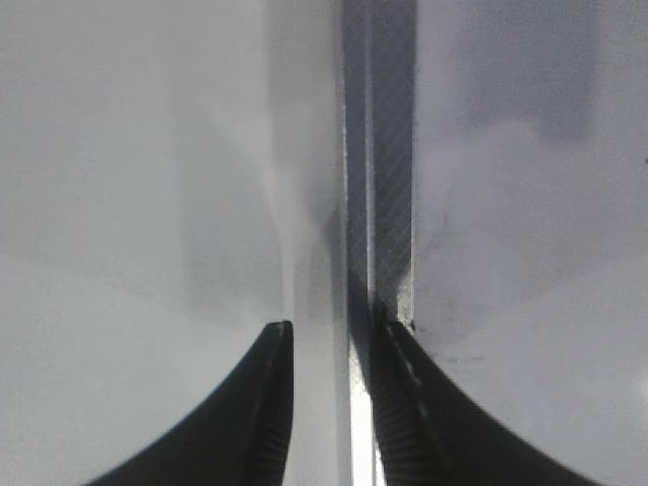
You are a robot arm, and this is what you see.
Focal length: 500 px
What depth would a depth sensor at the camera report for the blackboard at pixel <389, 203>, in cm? The camera is 11.0 cm from the blackboard at pixel <389, 203>.
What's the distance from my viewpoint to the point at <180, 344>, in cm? Roughly 12.8 cm from the viewpoint.
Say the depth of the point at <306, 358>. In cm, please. Depth: 12.5 cm.
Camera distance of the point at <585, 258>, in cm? It's about 11.8 cm away.
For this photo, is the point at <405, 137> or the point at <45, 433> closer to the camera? The nearer one is the point at <405, 137>.
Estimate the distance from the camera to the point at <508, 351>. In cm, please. I'd estimate 12.3 cm.
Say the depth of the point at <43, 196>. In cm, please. Roughly 11.7 cm from the viewpoint.
